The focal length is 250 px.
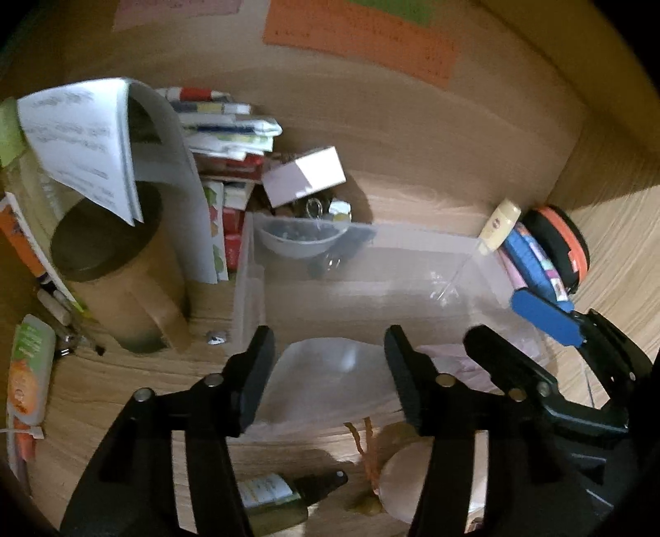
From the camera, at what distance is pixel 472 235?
40.0cm

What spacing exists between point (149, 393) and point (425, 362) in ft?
0.338

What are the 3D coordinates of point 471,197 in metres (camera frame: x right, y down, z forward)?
(0.220, -0.109, 0.343)

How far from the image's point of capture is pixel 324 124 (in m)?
0.243

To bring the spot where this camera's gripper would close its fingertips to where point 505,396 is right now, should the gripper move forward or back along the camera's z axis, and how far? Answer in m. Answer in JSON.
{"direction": "back", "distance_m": 0.068}

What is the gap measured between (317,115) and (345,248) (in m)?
0.147

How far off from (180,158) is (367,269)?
205 millimetres

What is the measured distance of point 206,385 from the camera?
72 millimetres

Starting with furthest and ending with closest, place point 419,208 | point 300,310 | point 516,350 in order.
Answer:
point 419,208
point 300,310
point 516,350

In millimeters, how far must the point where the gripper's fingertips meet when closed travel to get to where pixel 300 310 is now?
112

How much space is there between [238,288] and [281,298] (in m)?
0.098

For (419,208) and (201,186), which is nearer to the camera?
(201,186)

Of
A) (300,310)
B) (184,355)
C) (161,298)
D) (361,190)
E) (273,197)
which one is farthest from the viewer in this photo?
(361,190)

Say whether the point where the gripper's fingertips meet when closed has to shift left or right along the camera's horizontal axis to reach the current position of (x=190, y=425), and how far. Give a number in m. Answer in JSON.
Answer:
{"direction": "left", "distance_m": 0.040}

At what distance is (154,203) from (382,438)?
239 millimetres

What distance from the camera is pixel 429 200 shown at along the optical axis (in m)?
0.340

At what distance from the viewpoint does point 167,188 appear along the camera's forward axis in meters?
0.145

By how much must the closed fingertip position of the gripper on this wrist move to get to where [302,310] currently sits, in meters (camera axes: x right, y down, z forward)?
(-0.026, 0.006, 0.107)

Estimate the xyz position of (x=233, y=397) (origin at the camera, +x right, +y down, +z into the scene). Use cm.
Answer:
(-3.1, 4.1, 6.9)

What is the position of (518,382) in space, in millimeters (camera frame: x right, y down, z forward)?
(81, 49, 78)

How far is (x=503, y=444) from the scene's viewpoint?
0.047 meters

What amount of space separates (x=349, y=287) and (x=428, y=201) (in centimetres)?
18.3

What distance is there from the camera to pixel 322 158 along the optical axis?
0.206 meters

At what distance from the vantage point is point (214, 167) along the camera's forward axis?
14.6 centimetres

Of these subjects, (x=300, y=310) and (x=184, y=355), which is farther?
(x=300, y=310)

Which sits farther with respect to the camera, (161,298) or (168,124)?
(161,298)

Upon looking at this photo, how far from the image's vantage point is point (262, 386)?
0.091 meters
